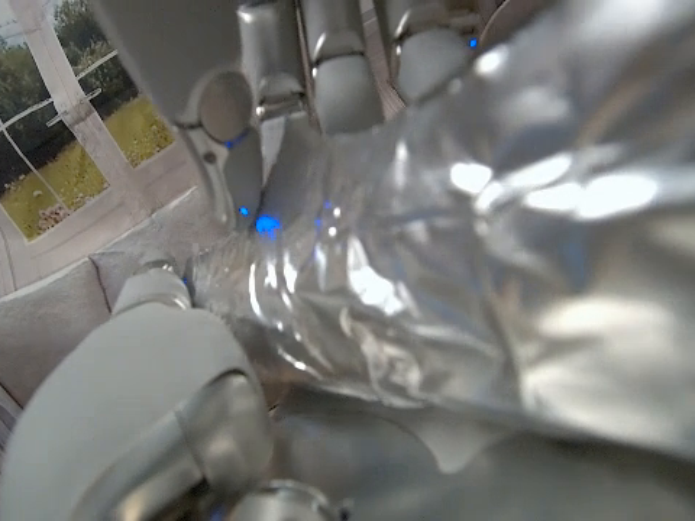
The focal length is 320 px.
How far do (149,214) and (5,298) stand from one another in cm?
20.9

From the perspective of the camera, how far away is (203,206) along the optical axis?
453 mm

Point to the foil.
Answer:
(514,246)

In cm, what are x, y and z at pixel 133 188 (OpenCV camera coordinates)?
(-30.6, -9.4, 43.5)

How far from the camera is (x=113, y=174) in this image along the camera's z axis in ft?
1.403

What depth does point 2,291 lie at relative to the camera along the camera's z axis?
39.3 centimetres

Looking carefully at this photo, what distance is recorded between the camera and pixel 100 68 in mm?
410

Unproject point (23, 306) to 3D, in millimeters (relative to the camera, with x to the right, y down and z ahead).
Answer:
(-430, 55, 388)

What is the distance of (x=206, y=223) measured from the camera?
452mm

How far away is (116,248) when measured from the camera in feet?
1.428

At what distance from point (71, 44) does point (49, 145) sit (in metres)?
0.131

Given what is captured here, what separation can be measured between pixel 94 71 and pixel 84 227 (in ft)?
0.642

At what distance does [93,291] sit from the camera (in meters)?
0.411

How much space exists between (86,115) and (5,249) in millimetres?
212

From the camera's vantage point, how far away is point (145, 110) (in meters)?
0.422
